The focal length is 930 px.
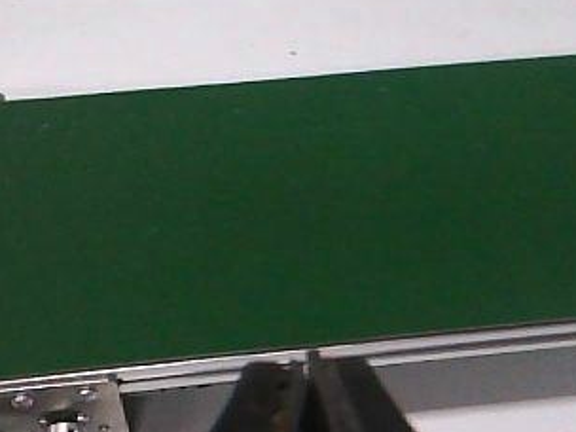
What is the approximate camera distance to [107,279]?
38.5 centimetres

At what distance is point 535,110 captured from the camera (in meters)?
0.442

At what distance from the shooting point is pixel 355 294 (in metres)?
0.381

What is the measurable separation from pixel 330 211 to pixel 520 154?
0.307 ft

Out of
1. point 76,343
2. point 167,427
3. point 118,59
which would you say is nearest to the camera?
point 76,343

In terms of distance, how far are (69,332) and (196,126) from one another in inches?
4.67

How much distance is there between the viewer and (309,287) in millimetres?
384

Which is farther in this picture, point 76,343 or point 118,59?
point 118,59

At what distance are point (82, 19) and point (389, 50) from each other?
0.190 meters

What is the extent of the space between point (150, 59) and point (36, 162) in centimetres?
15.4

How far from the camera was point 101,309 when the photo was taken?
377mm

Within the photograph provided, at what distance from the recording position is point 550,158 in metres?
0.424

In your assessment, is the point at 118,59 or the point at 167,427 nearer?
the point at 167,427

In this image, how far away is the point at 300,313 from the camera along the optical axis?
376mm

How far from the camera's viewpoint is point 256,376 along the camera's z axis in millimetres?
109

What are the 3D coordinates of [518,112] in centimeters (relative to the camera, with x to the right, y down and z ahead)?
(11.0, -4.9, 44.1)

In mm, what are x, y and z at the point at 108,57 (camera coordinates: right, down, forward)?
(-107, -95, 557)

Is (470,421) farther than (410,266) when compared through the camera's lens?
Yes

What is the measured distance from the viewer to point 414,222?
0.403 m

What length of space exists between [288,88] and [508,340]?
0.529 ft

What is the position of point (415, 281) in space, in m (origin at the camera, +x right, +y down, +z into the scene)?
(0.053, 0.027, 0.385)

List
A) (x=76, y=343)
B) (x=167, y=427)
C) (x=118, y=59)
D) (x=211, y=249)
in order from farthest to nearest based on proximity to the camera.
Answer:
1. (x=118, y=59)
2. (x=167, y=427)
3. (x=211, y=249)
4. (x=76, y=343)

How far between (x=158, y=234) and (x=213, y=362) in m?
0.065
